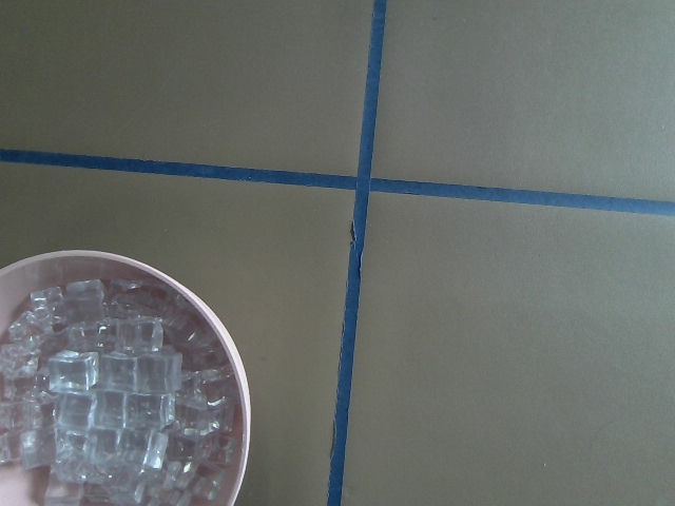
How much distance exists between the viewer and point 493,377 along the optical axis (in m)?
0.365

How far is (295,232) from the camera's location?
0.376 meters

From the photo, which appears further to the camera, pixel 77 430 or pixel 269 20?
pixel 269 20

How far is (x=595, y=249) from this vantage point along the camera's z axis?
366mm

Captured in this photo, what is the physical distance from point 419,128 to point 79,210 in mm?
274

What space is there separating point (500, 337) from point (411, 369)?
0.071 metres

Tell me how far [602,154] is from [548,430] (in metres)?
0.211

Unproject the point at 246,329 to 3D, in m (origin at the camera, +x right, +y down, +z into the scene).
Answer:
(-0.071, 0.060, 0.374)

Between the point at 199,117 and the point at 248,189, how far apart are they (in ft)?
0.226

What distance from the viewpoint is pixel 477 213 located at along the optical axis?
371mm

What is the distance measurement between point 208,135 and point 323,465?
26.9 cm

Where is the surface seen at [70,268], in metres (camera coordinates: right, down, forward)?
(-0.169, 0.011, 0.307)

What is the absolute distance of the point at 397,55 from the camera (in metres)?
0.378

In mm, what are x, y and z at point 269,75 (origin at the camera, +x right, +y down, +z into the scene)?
(-54, -138, 382)

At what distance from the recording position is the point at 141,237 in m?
0.382

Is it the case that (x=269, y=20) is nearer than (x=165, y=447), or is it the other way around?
(x=165, y=447)

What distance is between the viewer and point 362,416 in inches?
14.49

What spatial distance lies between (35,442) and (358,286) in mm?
245

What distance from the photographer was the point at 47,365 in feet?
1.037

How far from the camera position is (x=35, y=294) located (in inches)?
12.67
